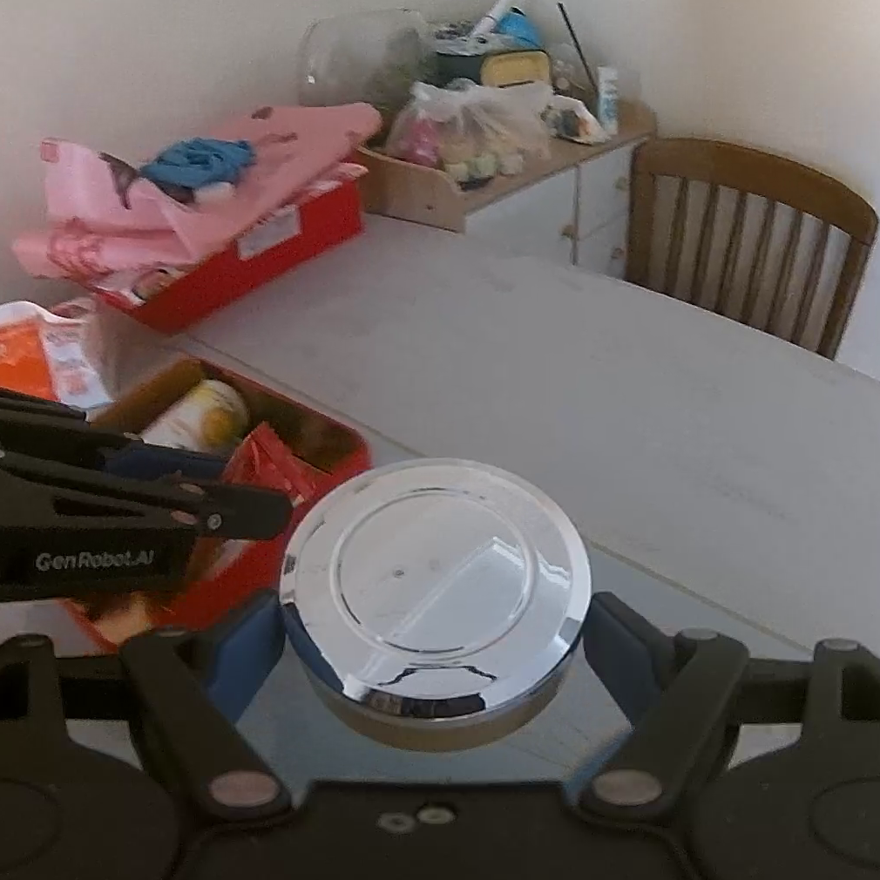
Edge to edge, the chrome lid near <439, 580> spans 6.8 centimetres.
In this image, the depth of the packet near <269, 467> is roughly 23.3 centimetres.
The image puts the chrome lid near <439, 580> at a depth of 13.9 centimetres.
